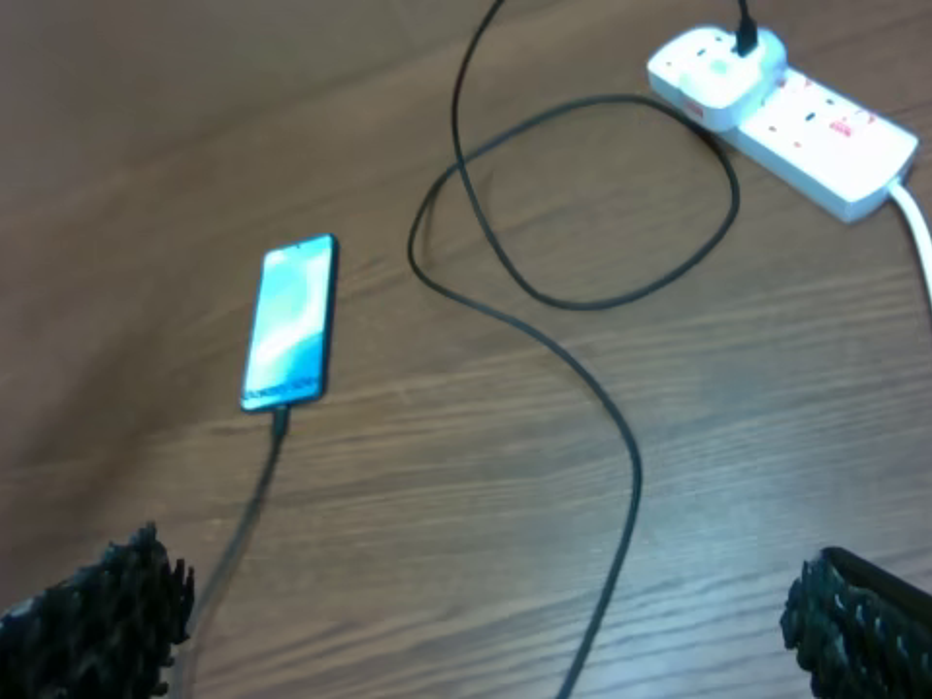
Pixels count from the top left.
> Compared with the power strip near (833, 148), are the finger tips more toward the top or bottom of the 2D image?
Bottom.
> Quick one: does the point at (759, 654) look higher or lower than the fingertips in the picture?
Lower.
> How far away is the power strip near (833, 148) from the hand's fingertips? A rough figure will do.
16 in.
